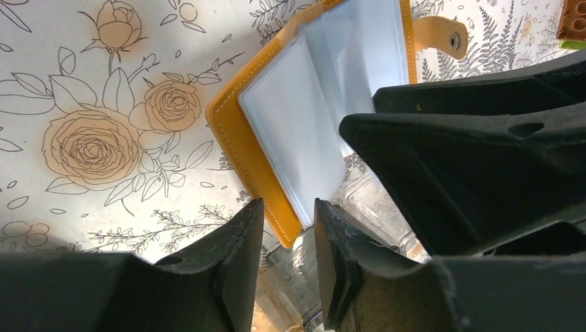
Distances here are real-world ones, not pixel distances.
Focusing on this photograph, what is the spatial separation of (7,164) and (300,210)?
0.446ft

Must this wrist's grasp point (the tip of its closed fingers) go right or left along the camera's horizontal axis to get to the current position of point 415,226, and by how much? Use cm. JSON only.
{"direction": "right", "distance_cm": 5.5}

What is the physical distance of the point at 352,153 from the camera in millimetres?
230

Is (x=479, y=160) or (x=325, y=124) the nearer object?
(x=479, y=160)

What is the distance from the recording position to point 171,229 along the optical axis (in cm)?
17.9

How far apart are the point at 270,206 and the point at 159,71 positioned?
0.084m

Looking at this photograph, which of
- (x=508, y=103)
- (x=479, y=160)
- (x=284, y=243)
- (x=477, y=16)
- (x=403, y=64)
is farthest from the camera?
(x=477, y=16)

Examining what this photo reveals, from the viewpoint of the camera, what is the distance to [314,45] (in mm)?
159

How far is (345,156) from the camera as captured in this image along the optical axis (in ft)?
0.687

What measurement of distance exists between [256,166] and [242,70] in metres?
0.042

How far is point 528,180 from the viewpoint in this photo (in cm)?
9.4

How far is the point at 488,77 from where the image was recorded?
13.3cm

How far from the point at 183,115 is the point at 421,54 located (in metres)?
0.176

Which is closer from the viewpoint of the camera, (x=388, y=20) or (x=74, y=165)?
(x=74, y=165)

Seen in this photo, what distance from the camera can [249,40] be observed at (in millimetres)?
152

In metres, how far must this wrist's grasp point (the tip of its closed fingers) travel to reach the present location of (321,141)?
0.048

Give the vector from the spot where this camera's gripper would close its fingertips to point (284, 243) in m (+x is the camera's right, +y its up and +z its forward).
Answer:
(-0.004, -0.024, 0.023)

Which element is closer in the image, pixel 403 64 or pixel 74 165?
pixel 74 165

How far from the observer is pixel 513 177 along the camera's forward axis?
0.317 feet

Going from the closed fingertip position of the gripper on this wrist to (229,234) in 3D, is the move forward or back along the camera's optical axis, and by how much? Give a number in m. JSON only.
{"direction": "back", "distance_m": 0.055}

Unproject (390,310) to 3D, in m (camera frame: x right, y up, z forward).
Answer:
(0.015, -0.022, 0.046)

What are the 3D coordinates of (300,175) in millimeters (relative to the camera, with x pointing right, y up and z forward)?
(3, -3, 163)

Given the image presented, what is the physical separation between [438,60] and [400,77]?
5.8cm

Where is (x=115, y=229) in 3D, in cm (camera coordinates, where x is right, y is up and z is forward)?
(-9.8, -3.3, 16.1)

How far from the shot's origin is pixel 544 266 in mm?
33

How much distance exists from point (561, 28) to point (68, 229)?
45.3 cm

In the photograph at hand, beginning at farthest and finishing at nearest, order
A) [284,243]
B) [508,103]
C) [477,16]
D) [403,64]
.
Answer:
[477,16] > [403,64] > [284,243] > [508,103]
